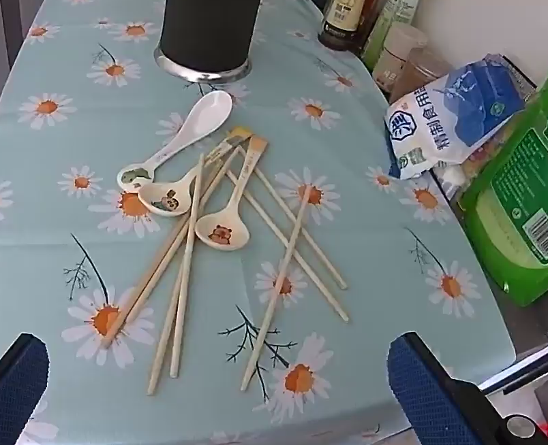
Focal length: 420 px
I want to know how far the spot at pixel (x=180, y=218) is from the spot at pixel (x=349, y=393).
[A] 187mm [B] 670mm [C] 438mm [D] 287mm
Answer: A
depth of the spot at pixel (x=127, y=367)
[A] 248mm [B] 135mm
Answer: A
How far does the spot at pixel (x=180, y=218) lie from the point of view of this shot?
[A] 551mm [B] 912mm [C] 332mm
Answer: C
